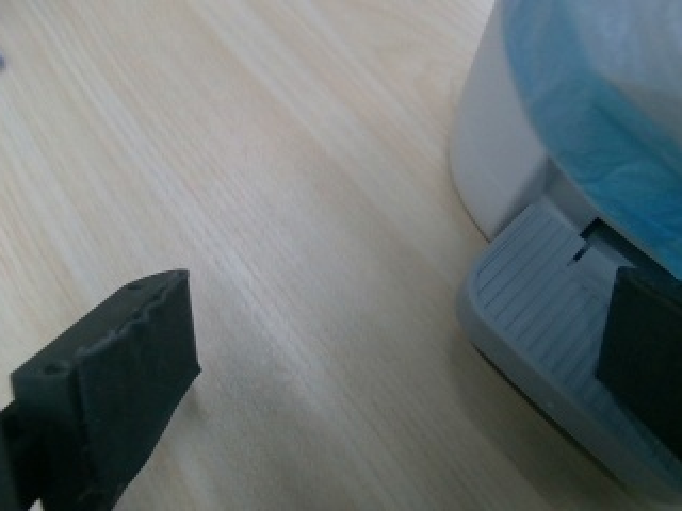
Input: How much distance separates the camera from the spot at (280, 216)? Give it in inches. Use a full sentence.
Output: Looking through the camera, the spot at (280, 216) is about 5.4 in away.
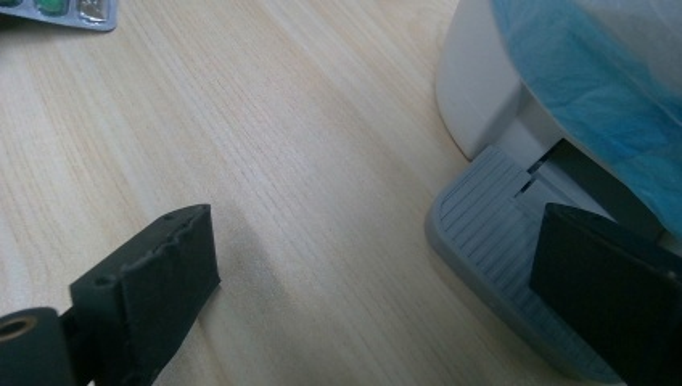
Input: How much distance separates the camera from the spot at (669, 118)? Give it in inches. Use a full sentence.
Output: Looking through the camera, the spot at (669, 118) is about 2.7 in away.
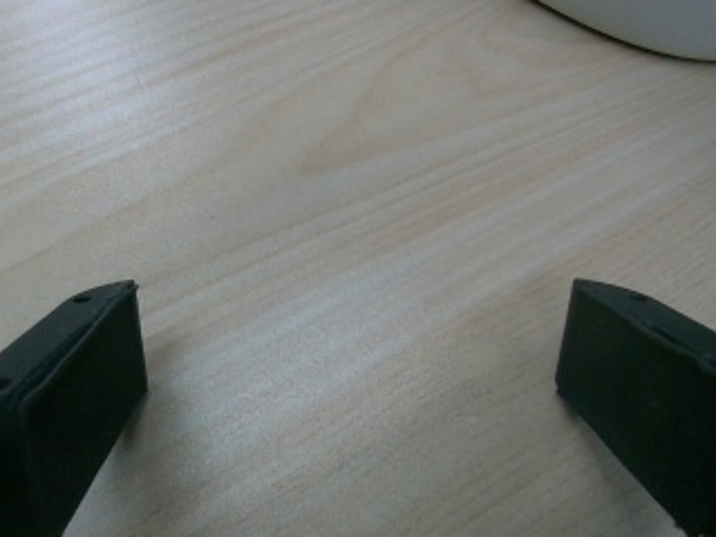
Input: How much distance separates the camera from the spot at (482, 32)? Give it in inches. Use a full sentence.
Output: Looking through the camera, the spot at (482, 32) is about 6.3 in away.
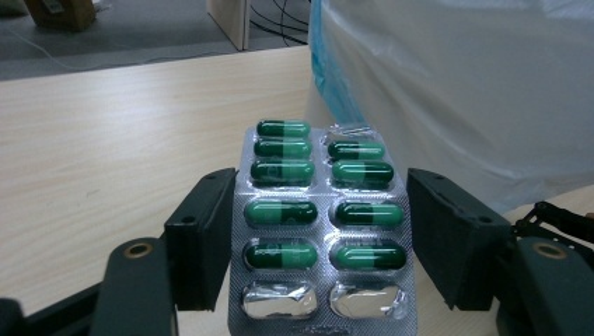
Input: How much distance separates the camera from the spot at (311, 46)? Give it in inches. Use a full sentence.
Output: Looking through the camera, the spot at (311, 46) is about 9.0 in away.
